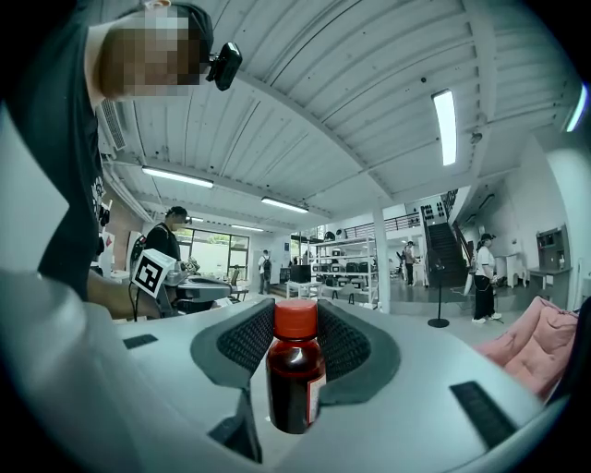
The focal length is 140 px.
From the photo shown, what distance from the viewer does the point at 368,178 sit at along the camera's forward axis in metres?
2.29

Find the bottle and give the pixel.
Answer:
(295, 380)

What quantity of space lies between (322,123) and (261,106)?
77.0 centimetres

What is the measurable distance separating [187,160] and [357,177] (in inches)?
130.15

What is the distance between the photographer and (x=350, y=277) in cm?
366.4

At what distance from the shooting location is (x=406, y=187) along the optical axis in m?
2.73

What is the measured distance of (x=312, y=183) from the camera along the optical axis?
2.97 metres

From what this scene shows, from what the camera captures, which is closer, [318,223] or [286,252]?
[318,223]

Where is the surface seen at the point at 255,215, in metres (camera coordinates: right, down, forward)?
(-1.486, -0.674, 5.100)

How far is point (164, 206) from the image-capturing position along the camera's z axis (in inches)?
141.05

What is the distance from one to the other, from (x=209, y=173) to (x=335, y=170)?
2527 mm

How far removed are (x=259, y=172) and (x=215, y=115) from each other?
1332 mm

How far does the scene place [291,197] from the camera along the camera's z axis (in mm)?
3652

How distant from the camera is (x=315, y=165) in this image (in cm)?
238.8

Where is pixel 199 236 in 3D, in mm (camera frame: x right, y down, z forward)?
(-3880, 89, 5103)

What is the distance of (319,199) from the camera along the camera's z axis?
3699mm

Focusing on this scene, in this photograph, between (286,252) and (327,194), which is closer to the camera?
(327,194)

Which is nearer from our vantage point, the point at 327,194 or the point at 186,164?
the point at 186,164
